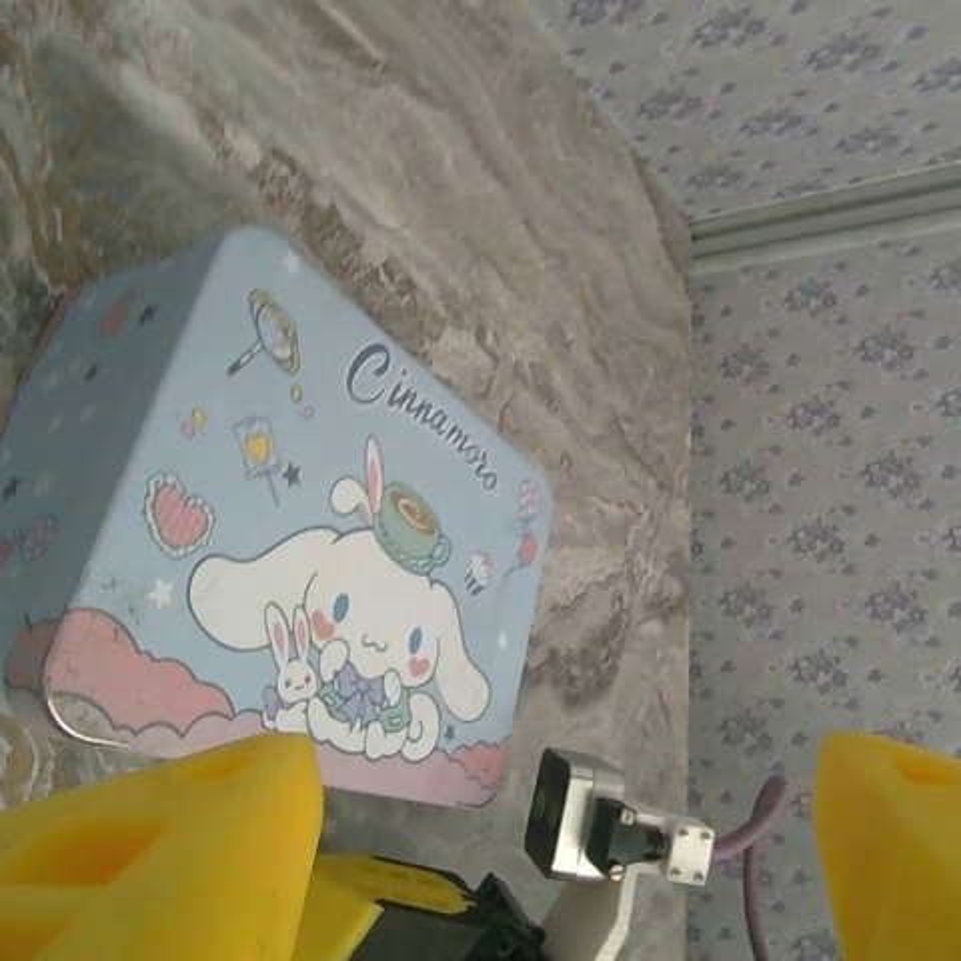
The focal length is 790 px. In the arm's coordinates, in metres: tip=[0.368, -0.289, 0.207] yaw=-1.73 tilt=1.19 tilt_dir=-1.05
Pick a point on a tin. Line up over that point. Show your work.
Tin: pixel (205, 501)
Where the gripper would land: (17, 717)
Gap right in the picture ≈ 0.034 m
Gap up in the picture ≈ 0.046 m
Picture right, in the arm's axes = (cos(yaw), sin(yaw)) = (cos(-1.73), sin(-1.73)) = (-0.159, -0.987)
Picture up, in the arm's axes = (-sin(yaw), cos(yaw)) = (0.987, -0.159)
Move = gap right × picture right + gap up × picture up = 0.034 × (-0.159, -0.987) + 0.046 × (0.987, -0.159) = (0.040, -0.041) m
Target = tip + move = (0.368, -0.289) + (0.040, -0.041) = (0.408, -0.330) m
Length of the move = √(0.040² + (-0.041)²) = 0.057 m
Lined up before the move (within 0.02 m)? 0.057 ≥ 0.02, so no
